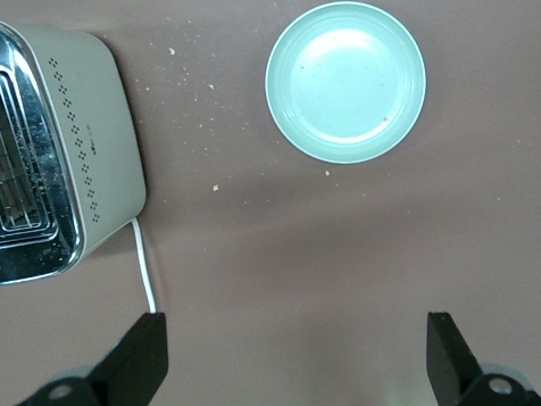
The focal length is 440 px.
> Is the toaster less than 20 centimetres from the gripper's fingertips? Reply YES or NO.
NO
> Is the blue plate seen at (x=347, y=76) less than 21 centimetres from the gripper's fingertips? Reply YES or NO.
NO
